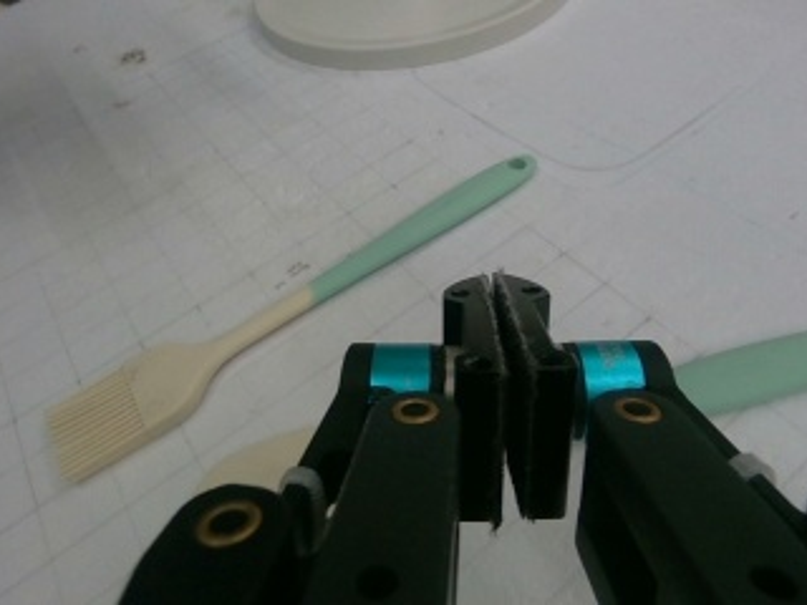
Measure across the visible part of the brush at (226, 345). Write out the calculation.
Real size ≈ 20.2 cm
Edge pixels: (56, 452), (531, 157)
Size in the image = sqrt((531 - 56)^2 + (452 - 157)^2) = 559 px
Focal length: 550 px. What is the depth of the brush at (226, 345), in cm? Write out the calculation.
Distance from the camera = focal length * real size / size in the image = 550 * 20.2 / 559 = 19.9 cm
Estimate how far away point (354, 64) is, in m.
0.296
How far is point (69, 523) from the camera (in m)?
0.167
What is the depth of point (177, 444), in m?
0.177
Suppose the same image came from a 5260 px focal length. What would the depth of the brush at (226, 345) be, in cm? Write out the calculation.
Distance from the camera = focal length * real size / size in the image = 5260 * 20.2 / 559 = 190.1 cm
